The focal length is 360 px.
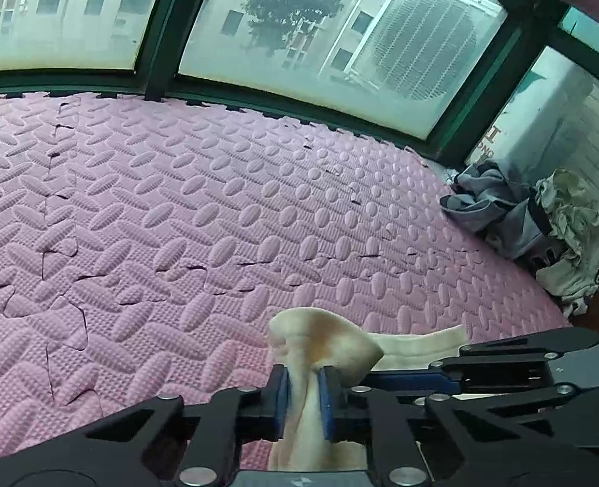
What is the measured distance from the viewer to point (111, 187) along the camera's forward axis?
23.9 centimetres

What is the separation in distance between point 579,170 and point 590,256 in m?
0.65

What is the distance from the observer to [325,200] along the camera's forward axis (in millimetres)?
354

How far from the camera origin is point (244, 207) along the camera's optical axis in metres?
0.29

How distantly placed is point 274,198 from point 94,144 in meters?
0.17

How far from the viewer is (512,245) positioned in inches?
18.70

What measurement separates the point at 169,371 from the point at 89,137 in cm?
23.4

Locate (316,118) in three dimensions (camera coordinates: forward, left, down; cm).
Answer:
(55.6, -2.6, -20.3)

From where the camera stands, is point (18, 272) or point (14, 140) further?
point (14, 140)

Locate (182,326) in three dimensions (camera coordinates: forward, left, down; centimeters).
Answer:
(18.1, 6.3, 4.3)

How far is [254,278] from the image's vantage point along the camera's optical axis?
23.5cm

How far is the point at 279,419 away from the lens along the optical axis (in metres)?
0.09

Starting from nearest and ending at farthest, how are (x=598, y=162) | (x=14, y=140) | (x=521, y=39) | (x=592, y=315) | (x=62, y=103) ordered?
(x=14, y=140), (x=62, y=103), (x=592, y=315), (x=521, y=39), (x=598, y=162)

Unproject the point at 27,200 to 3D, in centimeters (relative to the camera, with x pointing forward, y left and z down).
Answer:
(19.3, 18.5, -3.6)

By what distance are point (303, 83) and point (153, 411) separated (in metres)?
0.55

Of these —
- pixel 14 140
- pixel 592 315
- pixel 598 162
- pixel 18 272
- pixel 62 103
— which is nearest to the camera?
pixel 18 272

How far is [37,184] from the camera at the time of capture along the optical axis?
0.21 metres

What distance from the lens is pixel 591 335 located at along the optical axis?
144 millimetres

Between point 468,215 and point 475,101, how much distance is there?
1.189ft

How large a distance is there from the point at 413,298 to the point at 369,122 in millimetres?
461

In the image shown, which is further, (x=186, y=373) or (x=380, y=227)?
(x=380, y=227)

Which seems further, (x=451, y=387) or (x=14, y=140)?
(x=14, y=140)

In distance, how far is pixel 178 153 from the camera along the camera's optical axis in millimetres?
309
